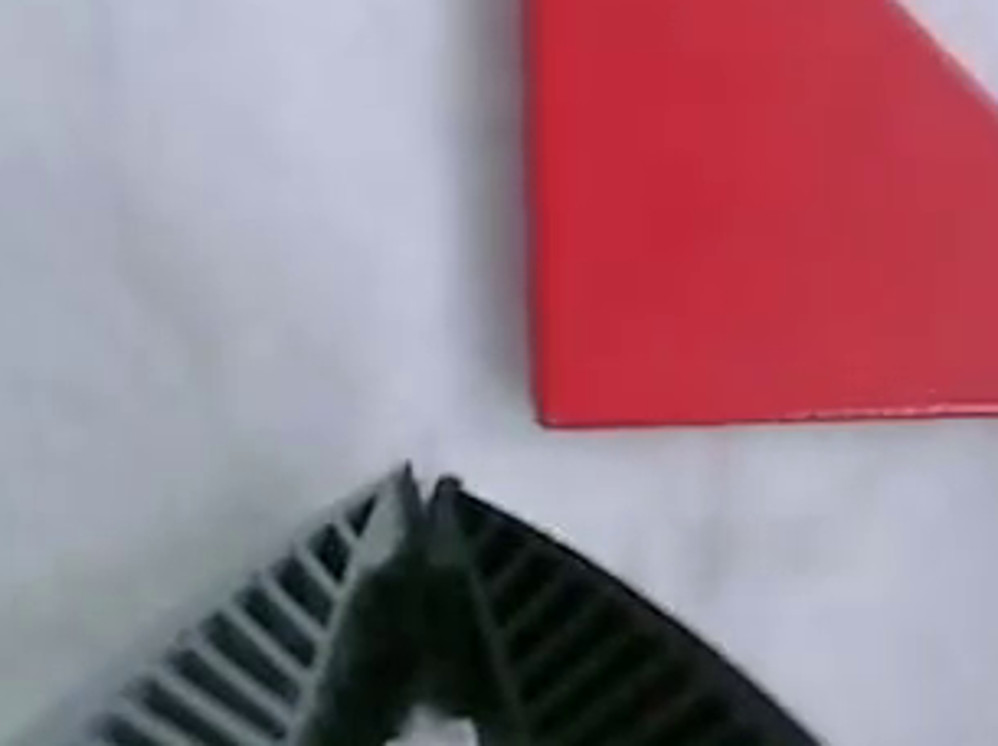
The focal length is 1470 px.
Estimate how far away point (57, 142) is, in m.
0.128
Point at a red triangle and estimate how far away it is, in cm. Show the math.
Pixel: (796, 227)
Edges: (538, 386), (911, 18)
Span in pixels = sqrt((911 - 538)^2 + (386 - 18)^2) = 524 px
Actual span: about 4.5 cm
Depth = focal length * actual span / span in pixels = 1470 * 4.5 / 524 = 12.6 cm
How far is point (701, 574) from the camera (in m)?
0.133
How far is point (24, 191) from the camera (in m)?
0.128
